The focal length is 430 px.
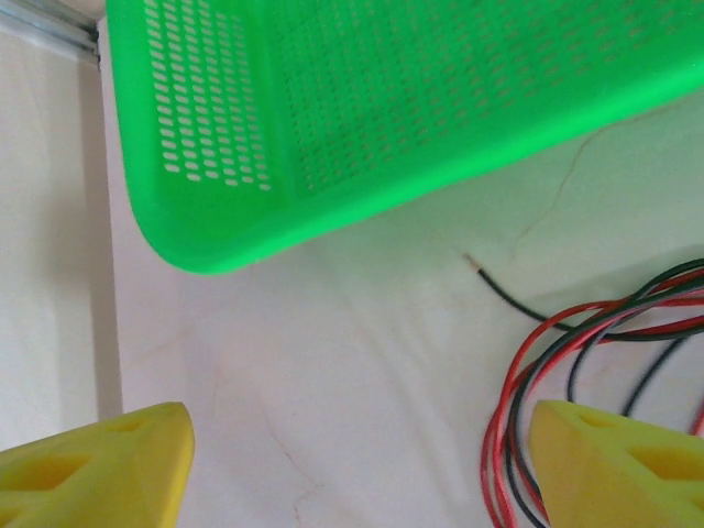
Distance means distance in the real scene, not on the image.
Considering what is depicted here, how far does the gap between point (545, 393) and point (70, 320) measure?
0.447m

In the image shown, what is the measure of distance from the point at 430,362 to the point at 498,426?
0.152ft

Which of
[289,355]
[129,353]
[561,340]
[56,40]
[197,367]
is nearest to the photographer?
[561,340]

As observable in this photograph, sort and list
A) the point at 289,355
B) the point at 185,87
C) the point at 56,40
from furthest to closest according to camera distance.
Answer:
the point at 56,40
the point at 289,355
the point at 185,87

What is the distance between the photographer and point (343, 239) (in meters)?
0.271

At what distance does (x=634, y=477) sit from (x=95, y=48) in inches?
24.24

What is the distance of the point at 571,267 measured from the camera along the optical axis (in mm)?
200

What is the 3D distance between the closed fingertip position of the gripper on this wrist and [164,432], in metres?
0.039

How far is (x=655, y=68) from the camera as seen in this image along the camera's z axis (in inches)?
4.11

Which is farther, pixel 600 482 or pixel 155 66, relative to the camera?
pixel 155 66

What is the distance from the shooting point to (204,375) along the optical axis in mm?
335

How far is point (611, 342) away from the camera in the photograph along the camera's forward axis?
191mm

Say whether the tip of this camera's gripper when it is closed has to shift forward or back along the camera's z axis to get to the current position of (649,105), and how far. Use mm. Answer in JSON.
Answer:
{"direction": "forward", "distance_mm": 18}

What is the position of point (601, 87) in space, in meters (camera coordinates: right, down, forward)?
(0.064, -0.045, 0.110)

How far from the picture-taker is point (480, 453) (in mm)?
219

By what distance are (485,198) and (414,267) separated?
54 millimetres

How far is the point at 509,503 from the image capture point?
0.683 ft

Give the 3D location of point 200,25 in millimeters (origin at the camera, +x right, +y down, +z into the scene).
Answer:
(-99, -156, 281)

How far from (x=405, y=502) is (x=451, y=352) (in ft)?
0.293

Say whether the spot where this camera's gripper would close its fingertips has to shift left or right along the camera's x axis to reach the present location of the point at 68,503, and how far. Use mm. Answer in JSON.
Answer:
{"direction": "left", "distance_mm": 40}

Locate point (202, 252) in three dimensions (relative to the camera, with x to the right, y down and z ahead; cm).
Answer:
(-7.0, -0.5, 20.2)

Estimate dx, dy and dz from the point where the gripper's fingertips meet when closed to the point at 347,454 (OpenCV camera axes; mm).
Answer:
(-5, 81, 168)

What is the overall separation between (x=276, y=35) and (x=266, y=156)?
93 mm

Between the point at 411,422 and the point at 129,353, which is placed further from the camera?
the point at 129,353

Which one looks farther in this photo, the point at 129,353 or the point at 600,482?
the point at 129,353

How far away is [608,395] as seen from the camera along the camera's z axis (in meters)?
0.190

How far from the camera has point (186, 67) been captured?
264 millimetres
